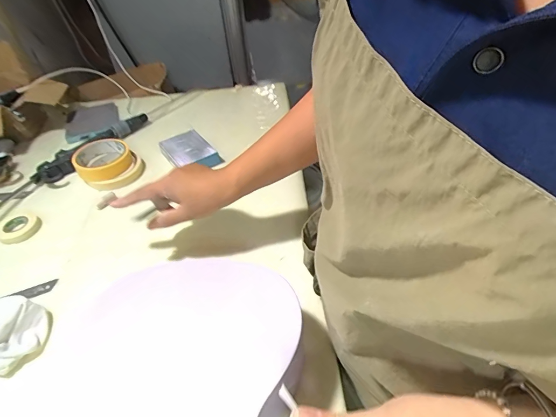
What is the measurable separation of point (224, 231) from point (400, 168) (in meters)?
0.39

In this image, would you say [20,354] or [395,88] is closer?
[395,88]

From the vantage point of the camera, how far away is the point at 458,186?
14.7 cm

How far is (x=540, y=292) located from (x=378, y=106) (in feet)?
0.32

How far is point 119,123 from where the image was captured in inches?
28.50

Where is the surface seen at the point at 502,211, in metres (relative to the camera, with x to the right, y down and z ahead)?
(0.079, 0.001, 0.134)

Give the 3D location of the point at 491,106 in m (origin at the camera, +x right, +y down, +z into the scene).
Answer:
(0.077, -0.037, 0.137)

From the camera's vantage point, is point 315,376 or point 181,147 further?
point 181,147

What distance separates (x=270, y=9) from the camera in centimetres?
263.5

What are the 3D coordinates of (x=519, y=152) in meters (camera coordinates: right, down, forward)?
(0.084, -0.020, 0.131)

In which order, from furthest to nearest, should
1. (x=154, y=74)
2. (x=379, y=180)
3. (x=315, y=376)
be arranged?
(x=154, y=74) > (x=315, y=376) > (x=379, y=180)

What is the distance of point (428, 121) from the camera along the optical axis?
15.1cm

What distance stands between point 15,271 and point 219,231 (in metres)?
0.27

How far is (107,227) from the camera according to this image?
0.56m

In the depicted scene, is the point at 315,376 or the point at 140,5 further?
the point at 140,5

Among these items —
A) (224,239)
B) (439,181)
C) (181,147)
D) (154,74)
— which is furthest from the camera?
(154,74)

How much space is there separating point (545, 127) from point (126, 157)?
0.60 metres

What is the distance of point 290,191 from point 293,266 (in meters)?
0.13

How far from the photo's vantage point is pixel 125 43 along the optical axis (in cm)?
84.3

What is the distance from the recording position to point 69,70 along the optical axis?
759 mm

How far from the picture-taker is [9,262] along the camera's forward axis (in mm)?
513

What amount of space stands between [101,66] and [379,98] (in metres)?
1.11

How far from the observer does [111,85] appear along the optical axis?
1.02m
